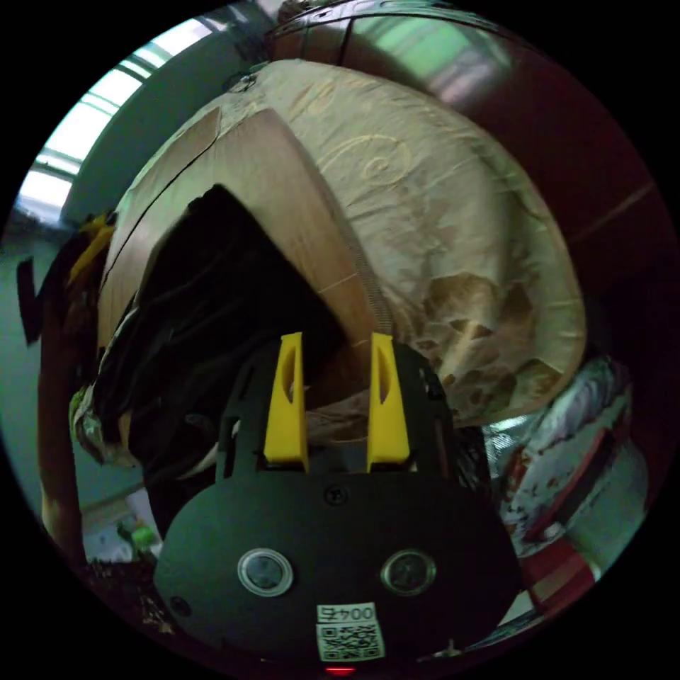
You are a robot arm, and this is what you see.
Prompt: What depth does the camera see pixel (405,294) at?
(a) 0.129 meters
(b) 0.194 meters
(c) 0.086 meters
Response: b

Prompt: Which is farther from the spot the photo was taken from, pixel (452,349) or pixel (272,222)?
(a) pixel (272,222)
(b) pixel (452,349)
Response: a

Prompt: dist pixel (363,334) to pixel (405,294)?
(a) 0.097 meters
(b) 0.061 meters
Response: b

